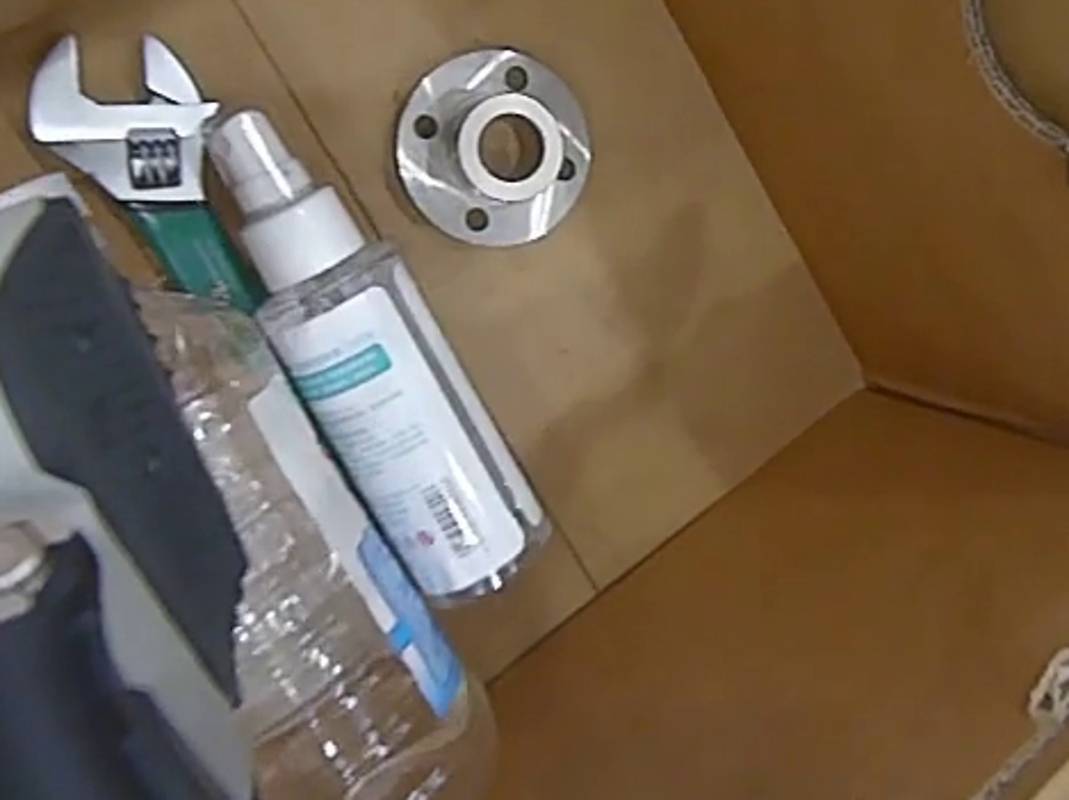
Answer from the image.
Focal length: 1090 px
closer to camera (the metal flange vs the green-handled wrench):
green-handled wrench
width across the metal flange (mm):
54
real distance the small spray bottle seen at (x=374, y=393) to the metal flange seen at (x=488, y=147) (mm):
76
lens-to-small spray bottle distance (mm):
266
